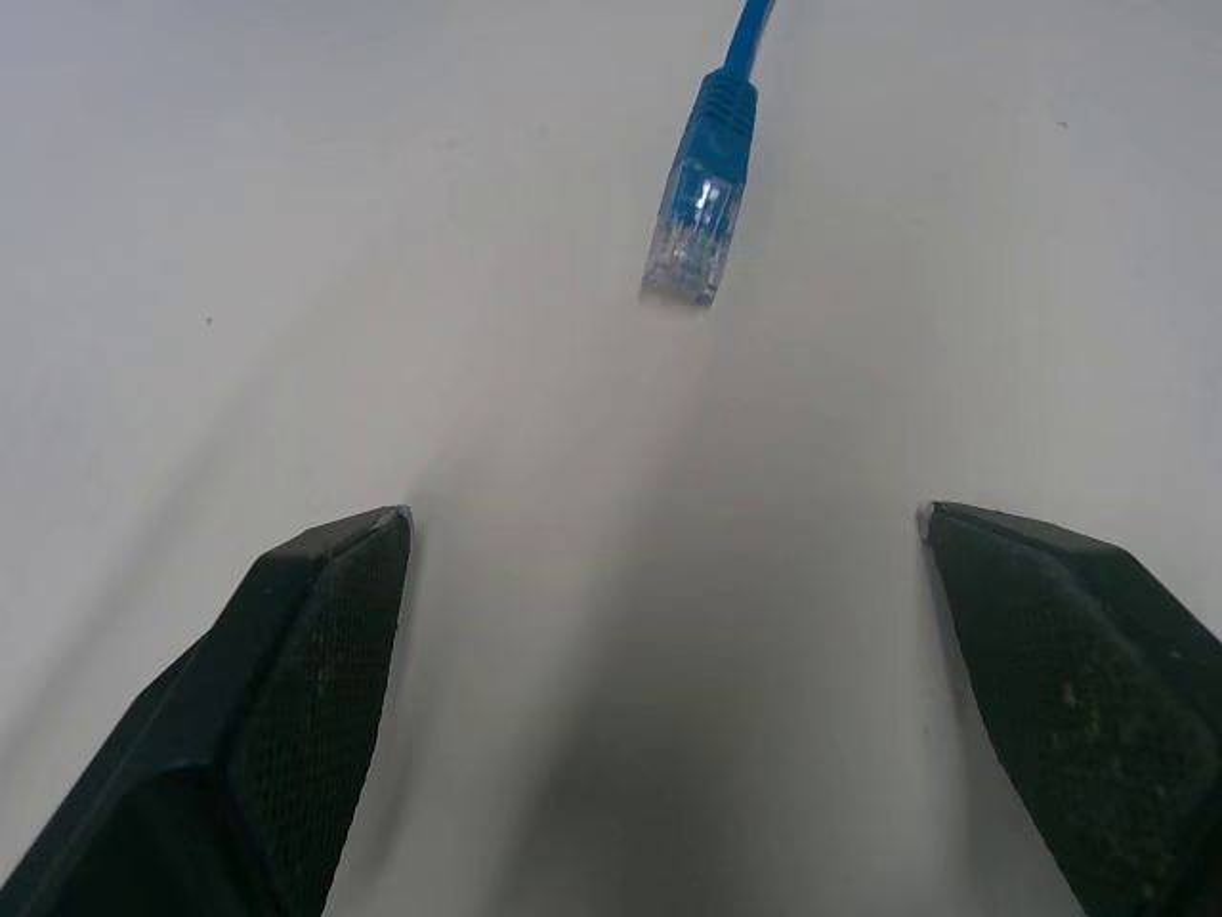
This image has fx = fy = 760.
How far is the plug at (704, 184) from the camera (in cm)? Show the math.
Real size: about 3.6 cm
Opposite edges: (676, 299), (733, 73)
Size in the image = sqrt((733 - 676)^2 + (299 - 73)^2) = 233 px
Depth = focal length * real size / size in the image = 760 * 3.6 / 233 = 11.7 cm
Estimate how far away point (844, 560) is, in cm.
10.0
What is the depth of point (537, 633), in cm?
9.8
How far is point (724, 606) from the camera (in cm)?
9.8
